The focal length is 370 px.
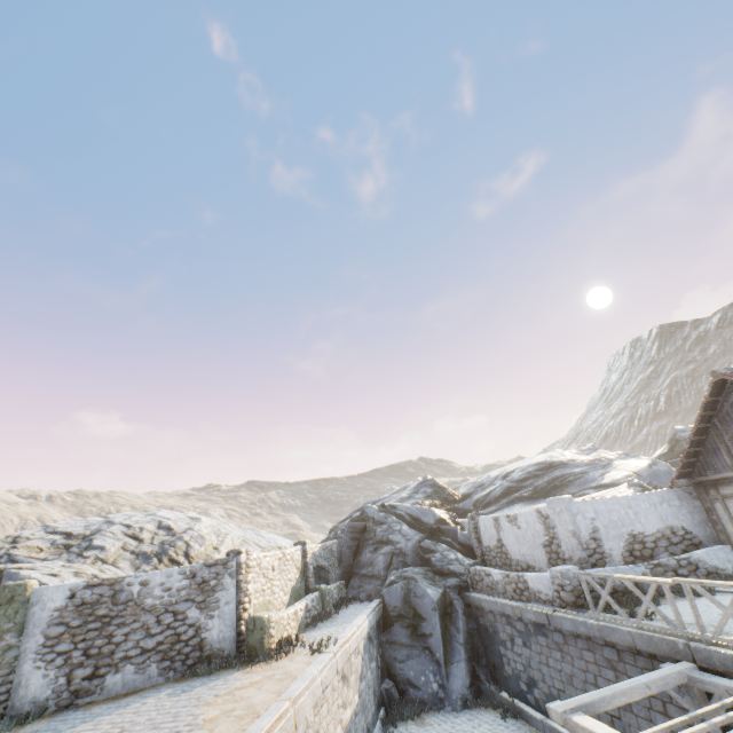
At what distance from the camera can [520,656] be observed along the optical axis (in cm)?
1286

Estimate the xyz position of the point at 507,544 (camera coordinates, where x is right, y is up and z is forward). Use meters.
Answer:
(5.97, -7.52, 15.47)

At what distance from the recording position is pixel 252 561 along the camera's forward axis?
13.1 m

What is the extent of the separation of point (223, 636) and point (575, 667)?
10.6 meters

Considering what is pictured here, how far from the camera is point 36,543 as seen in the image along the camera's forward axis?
17.4 m

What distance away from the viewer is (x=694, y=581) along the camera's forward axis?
297 inches

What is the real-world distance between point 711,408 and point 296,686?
14.5 meters

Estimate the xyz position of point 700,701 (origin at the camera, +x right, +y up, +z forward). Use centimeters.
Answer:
(623, -625, 684)

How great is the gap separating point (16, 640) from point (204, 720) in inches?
252

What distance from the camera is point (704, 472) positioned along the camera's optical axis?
40.6 feet

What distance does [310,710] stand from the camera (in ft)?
27.6

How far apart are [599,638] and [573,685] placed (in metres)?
2.19

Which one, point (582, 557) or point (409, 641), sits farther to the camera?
point (409, 641)

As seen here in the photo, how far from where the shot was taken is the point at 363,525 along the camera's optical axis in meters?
21.7

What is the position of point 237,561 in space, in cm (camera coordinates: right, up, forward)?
(-444, -672, 1262)

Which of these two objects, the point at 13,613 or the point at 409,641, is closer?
the point at 13,613

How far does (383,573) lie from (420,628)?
315 cm

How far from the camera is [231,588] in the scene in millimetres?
12258

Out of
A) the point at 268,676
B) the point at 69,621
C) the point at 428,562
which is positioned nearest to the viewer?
the point at 268,676

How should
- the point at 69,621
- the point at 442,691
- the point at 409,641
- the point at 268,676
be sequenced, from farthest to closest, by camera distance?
the point at 409,641
the point at 442,691
the point at 69,621
the point at 268,676

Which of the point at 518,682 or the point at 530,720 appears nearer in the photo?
the point at 530,720

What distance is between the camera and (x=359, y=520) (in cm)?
2280

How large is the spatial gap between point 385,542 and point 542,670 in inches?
358
